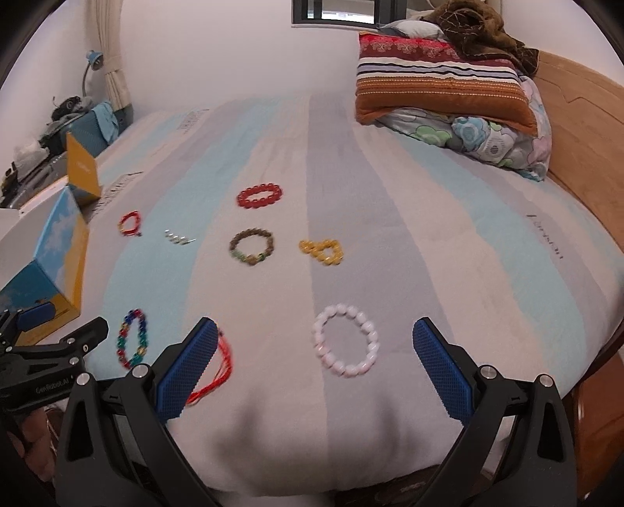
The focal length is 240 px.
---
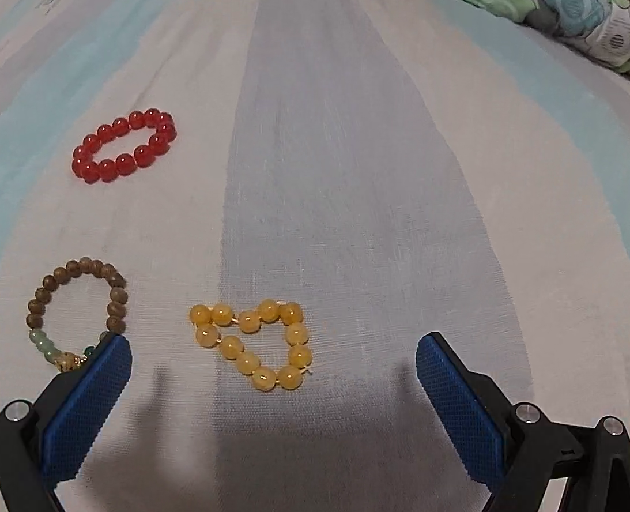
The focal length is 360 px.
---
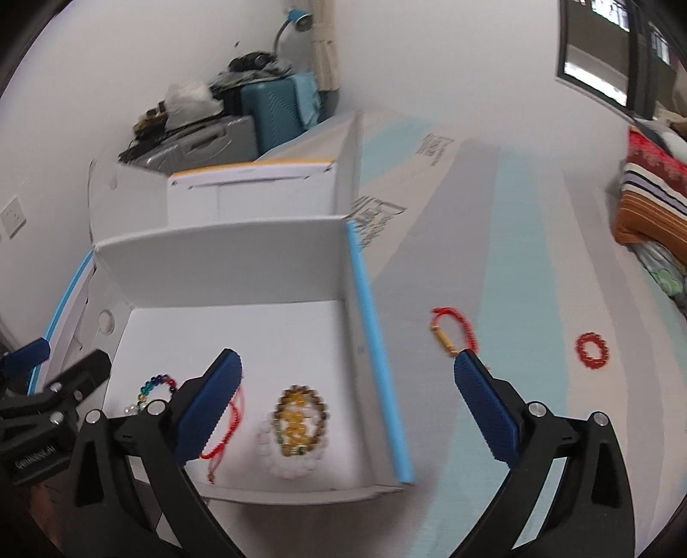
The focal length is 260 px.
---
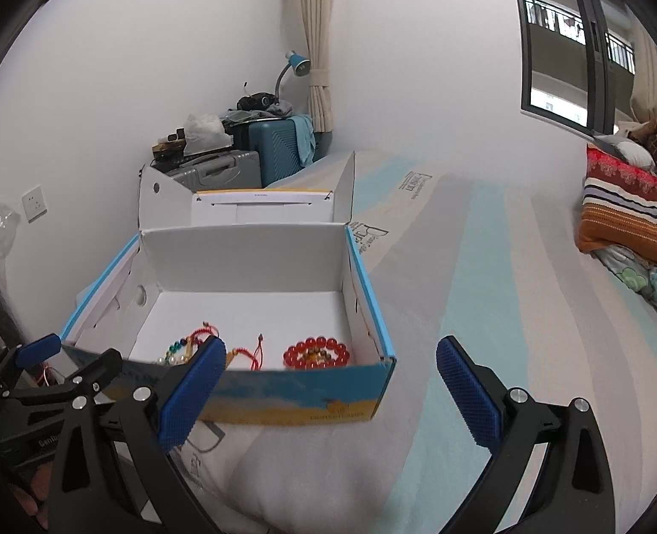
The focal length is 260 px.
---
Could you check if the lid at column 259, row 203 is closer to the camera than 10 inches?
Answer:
No.
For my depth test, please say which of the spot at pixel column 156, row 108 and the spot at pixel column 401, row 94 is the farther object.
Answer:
The spot at pixel column 401, row 94.
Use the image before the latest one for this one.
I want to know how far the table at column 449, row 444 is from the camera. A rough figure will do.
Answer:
8 inches.
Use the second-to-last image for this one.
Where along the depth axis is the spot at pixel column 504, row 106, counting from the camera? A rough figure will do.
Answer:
30 inches.
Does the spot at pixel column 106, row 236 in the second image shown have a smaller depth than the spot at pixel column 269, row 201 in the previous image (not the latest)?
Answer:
Yes.
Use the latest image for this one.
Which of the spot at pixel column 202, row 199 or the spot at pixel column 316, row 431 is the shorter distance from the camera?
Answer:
The spot at pixel column 316, row 431.
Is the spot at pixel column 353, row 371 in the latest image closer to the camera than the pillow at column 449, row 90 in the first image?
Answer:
Yes.
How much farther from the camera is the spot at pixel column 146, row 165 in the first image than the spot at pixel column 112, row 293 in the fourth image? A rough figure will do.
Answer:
12 inches.
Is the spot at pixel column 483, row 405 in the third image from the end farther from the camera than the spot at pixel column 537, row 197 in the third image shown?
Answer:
No.
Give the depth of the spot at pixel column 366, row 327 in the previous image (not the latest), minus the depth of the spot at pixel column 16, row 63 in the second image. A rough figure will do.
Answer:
-6 inches.
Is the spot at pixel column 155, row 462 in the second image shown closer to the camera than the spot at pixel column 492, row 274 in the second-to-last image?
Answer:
Yes.
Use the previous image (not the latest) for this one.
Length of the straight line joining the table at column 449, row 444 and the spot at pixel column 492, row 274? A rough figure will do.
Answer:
11 inches.
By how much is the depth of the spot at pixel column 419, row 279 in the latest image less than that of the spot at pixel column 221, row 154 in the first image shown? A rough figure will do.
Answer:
4 inches.
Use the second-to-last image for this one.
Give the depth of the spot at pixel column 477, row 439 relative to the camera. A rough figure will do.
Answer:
8 inches.
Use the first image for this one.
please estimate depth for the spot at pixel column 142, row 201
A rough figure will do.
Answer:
16 inches.
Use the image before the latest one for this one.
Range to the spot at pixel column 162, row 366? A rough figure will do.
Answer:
10 inches.
